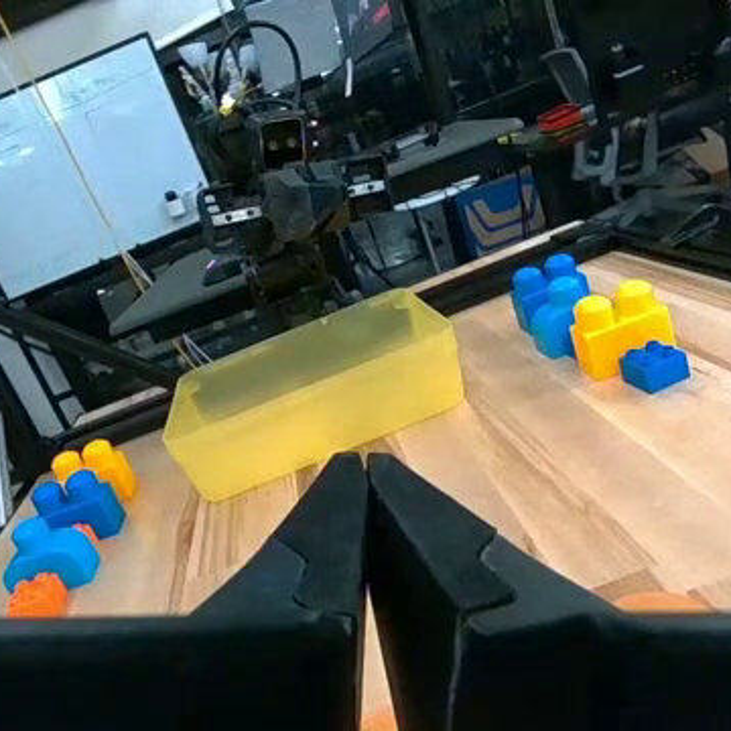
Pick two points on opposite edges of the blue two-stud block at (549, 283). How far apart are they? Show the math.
Actual size ≈ 6.3 cm
Opposite edges: (514, 307), (575, 267)
Size in pixels = sqrt((575 - 514)^2 + (307 - 267)^2) = 73 px
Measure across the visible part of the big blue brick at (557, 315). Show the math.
Actual size ≈ 6.8 cm
Opposite edges: (549, 356), (565, 276)
Size in pixels = sqrt((565 - 549)^2 + (356 - 276)^2) = 82 px
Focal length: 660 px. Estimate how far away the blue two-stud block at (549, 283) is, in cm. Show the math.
Distance = focal length * actual size / size in pixels = 660 * 6.3 / 73 = 57.0 cm
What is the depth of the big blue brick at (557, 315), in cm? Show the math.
Distance = focal length * actual size / size in pixels = 660 * 6.8 / 82 = 54.7 cm
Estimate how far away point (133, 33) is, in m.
2.641
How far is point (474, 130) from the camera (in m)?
1.209
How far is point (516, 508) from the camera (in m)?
0.400
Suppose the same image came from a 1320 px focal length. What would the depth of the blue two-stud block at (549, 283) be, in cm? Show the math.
Distance = focal length * actual size / size in pixels = 1320 * 6.3 / 73 = 113.9 cm
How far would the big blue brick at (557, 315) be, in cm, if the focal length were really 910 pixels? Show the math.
Distance = focal length * actual size / size in pixels = 910 * 6.8 / 82 = 75.5 cm
